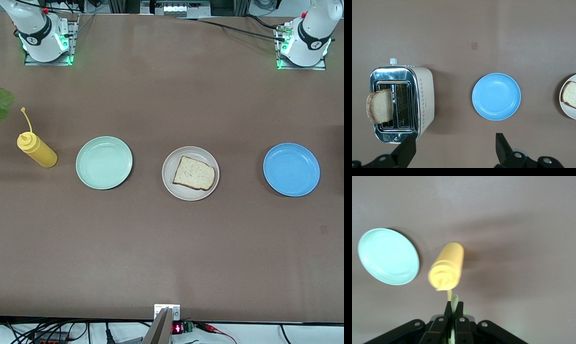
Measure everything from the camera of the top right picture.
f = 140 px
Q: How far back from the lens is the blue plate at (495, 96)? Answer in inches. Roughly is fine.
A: 22
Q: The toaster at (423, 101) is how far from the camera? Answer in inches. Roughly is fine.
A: 18
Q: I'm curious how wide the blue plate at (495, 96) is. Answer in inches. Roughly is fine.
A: 8
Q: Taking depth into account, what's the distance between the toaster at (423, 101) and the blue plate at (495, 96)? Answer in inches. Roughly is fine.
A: 12
